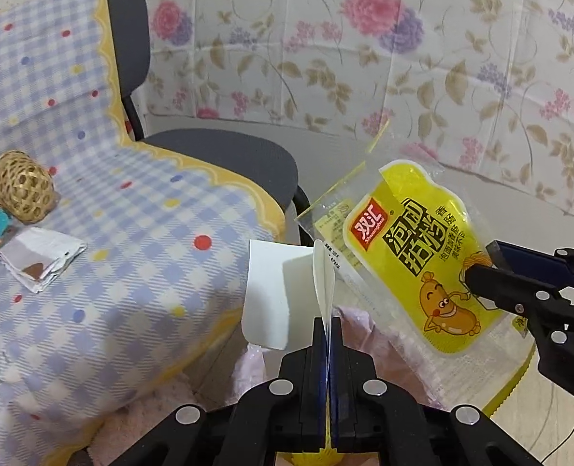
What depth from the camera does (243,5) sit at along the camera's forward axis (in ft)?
1.593

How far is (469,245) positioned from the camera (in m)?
0.142

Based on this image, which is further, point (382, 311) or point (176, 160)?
point (176, 160)

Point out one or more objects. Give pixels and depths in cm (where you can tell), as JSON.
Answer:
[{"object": "folded white paper", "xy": [274, 292], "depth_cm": 13.3}, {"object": "brown stain", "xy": [34, 271]}, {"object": "checked chair cover", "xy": [129, 239], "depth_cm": 24.4}]

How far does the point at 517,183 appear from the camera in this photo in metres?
0.453

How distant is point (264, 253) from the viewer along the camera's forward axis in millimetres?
136

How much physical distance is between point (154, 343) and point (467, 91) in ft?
1.879

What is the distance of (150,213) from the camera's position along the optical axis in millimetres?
274

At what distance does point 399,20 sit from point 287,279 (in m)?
0.509

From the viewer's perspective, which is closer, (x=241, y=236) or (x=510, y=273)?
(x=510, y=273)

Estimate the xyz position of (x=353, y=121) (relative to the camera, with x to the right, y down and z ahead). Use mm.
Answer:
(125, -220, 549)

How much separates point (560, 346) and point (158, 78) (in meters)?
0.887

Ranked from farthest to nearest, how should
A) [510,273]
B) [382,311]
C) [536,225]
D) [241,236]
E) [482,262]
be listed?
[536,225]
[241,236]
[382,311]
[482,262]
[510,273]

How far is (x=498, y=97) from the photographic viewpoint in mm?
389

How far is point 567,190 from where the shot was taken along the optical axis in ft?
1.299

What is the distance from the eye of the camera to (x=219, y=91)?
0.632 meters

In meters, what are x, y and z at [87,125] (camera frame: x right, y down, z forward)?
(-0.348, -0.188, 0.406)

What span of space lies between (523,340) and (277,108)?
60.4 centimetres
